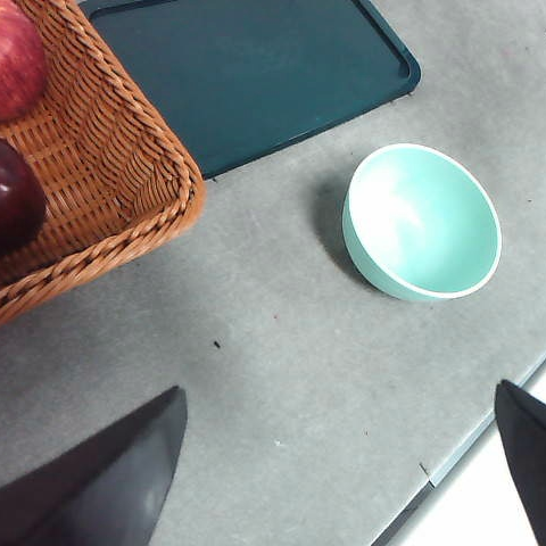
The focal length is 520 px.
Distance from the claw tips to the red apple @ (7, 193) is estimated at 22.1 cm.
Relative to my fingers, the brown wicker basket @ (121, 181) is on my left.
The distance between the lens and the brown wicker basket @ (121, 181) is 32.4 cm.
In end-effector coordinates, the vertical delta from the gripper's pointing axis to the brown wicker basket @ (121, 181) is 1.2 cm up.
